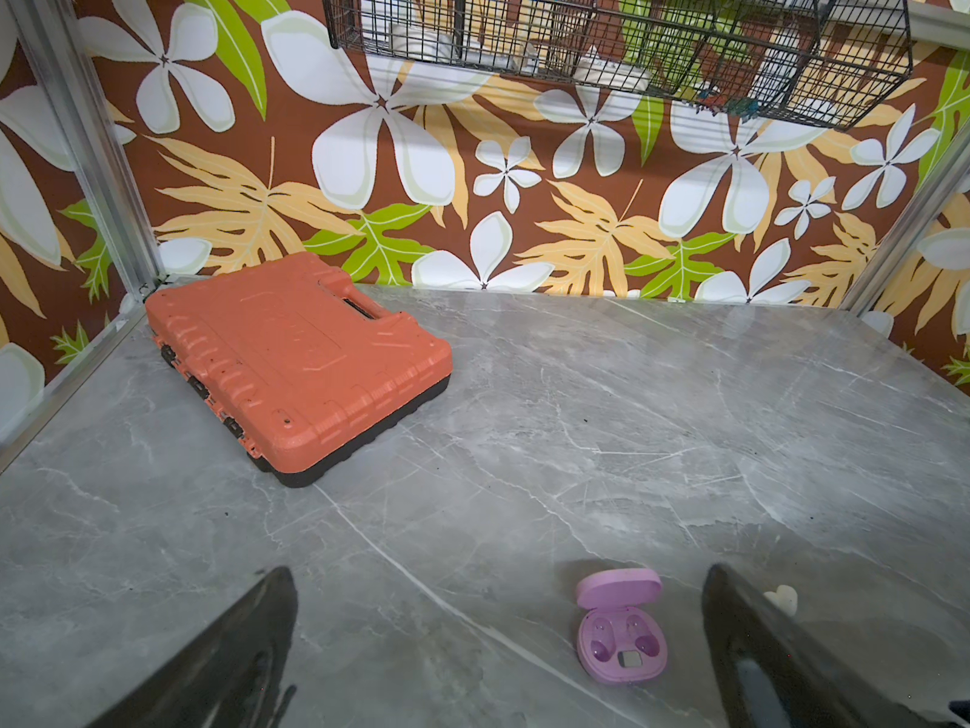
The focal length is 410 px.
The vertical direction in the picture that takes the open pebble-shaped charging case seen at (x=619, y=635) to the ribbed plastic tool case seen at (x=295, y=371) is up.
In this photo, the way the open pebble-shaped charging case seen at (x=619, y=635) must go, left or right, to reach the ribbed plastic tool case seen at (x=295, y=371) is left.
